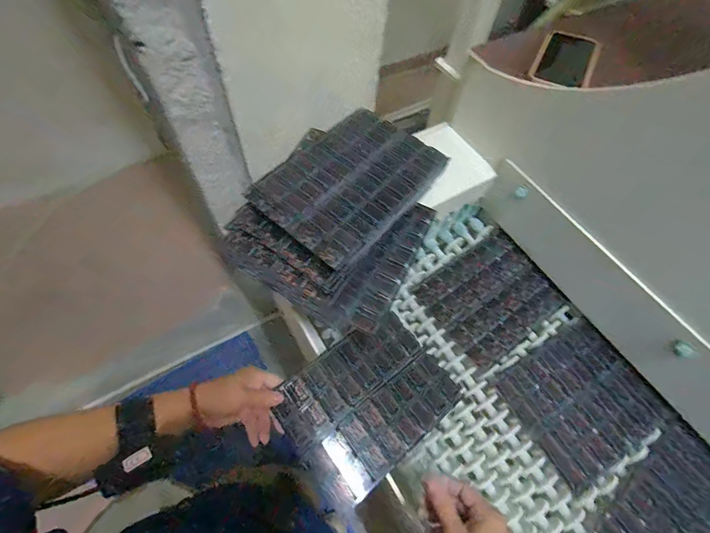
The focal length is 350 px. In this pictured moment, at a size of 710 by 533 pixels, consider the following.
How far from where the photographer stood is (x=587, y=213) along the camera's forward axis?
2.065 ft

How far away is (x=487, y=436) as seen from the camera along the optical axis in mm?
497

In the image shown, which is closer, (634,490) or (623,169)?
(634,490)

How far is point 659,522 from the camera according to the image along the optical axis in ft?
1.479

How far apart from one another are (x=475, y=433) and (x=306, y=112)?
0.707 metres

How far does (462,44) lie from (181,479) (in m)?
0.759

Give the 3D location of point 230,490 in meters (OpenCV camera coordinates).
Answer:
(-0.147, 0.265, 0.412)

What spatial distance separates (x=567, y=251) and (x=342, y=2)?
611mm

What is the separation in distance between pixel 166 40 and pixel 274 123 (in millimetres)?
256

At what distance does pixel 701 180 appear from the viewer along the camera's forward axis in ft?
1.664

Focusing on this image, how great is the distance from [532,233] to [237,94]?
0.617 metres

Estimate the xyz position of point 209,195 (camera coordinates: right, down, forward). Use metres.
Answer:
(-0.342, -0.167, 0.818)

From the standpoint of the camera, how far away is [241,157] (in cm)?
79.1

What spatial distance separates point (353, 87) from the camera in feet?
2.545

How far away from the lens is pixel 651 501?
0.461 m

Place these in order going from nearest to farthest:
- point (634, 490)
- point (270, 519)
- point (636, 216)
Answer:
point (270, 519)
point (634, 490)
point (636, 216)

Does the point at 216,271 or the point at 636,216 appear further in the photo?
the point at 216,271

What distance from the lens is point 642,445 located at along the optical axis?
0.493 metres

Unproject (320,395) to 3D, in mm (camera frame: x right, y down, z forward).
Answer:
(-47, 178, 481)

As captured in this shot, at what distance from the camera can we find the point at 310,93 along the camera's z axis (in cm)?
75.5

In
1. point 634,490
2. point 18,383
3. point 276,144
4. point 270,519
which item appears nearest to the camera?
point 270,519

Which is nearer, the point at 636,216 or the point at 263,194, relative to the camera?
the point at 263,194

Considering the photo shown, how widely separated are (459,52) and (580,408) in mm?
609
